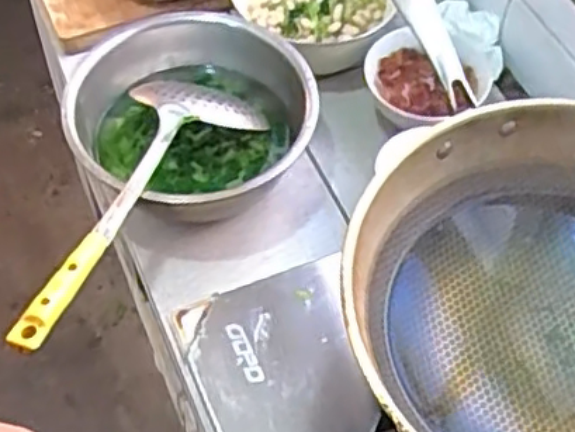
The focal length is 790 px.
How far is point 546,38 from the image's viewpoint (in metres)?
0.912

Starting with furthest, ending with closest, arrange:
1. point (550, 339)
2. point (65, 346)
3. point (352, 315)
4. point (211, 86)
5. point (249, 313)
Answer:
point (65, 346), point (211, 86), point (249, 313), point (550, 339), point (352, 315)

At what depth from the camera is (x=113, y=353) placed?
1534mm

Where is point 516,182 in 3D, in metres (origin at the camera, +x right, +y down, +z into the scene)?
(0.183, -0.026, 0.634)

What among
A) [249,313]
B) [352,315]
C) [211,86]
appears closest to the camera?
[352,315]

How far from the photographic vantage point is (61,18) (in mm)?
957

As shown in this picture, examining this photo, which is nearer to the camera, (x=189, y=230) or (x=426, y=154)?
(x=426, y=154)

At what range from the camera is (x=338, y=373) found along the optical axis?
63.4 cm

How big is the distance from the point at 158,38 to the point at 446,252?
43.4 centimetres

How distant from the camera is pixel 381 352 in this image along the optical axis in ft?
1.818

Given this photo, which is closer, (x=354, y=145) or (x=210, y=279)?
(x=210, y=279)

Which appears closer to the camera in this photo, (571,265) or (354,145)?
(571,265)

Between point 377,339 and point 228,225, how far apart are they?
0.310 metres

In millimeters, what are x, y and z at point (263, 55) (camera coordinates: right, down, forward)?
(-27, -178, 897)

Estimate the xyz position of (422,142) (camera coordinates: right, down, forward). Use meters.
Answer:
(0.101, -0.054, 0.593)

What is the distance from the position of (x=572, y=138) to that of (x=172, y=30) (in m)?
0.456

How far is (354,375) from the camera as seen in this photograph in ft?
2.071

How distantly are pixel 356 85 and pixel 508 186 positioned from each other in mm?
356

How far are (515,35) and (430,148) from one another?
0.392 meters

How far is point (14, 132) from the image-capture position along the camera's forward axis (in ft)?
6.078

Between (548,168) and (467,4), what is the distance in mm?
408

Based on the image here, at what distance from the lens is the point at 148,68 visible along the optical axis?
2.932 feet

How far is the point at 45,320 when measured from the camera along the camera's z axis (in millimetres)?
617
